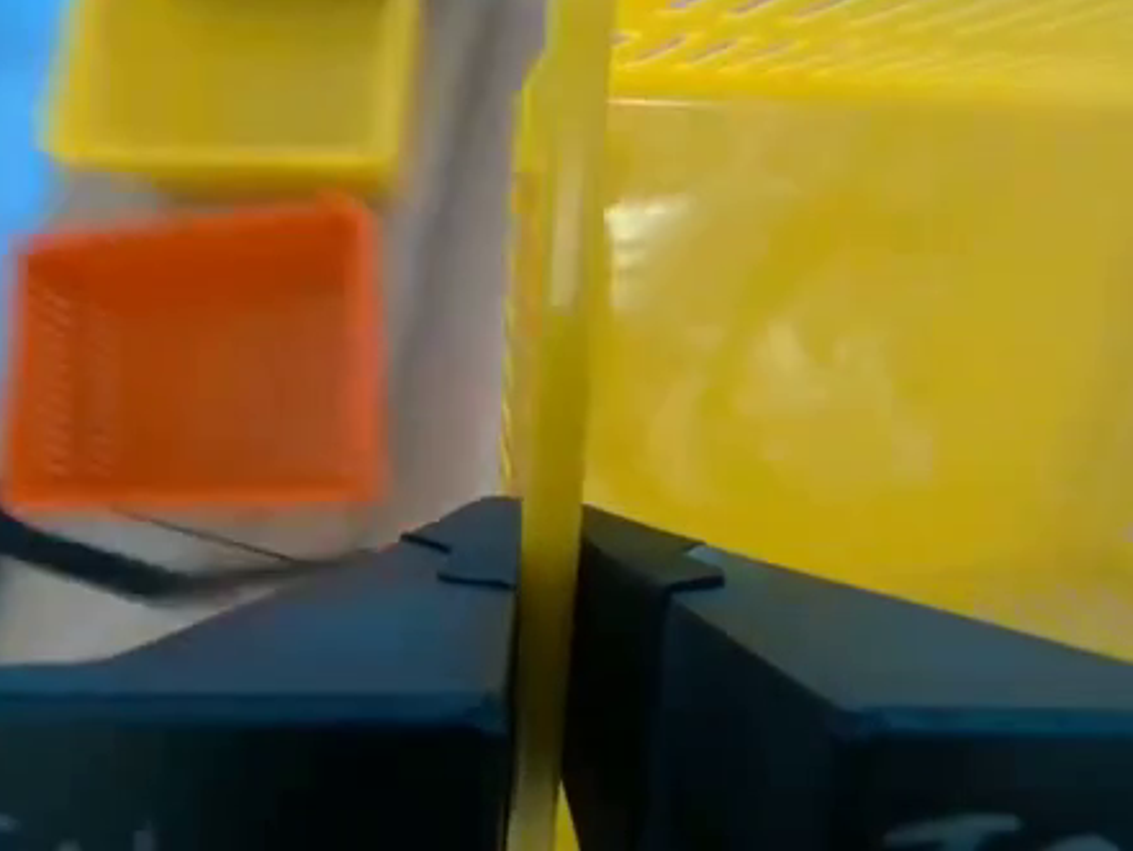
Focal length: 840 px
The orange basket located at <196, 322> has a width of 15.7 centimetres.
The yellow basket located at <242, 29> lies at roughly 40.1 centimetres from the camera.
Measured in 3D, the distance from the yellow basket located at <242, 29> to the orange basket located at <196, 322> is 14.4 centimetres.
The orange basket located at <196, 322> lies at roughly 39.4 centimetres from the camera.
